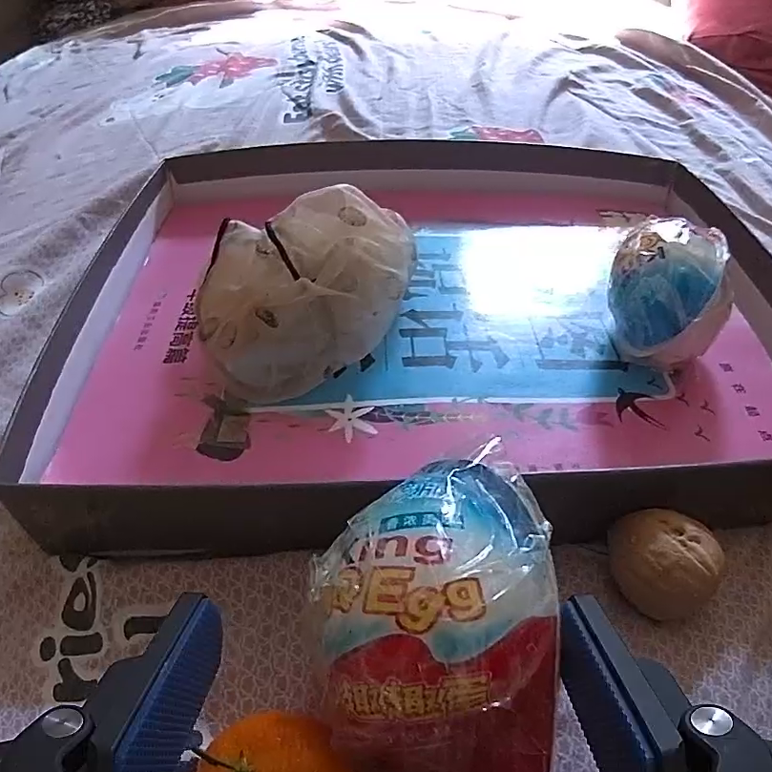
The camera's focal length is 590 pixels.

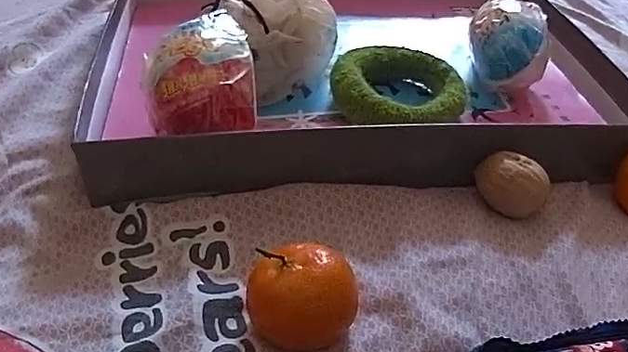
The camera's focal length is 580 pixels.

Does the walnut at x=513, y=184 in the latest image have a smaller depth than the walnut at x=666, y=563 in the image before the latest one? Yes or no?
no
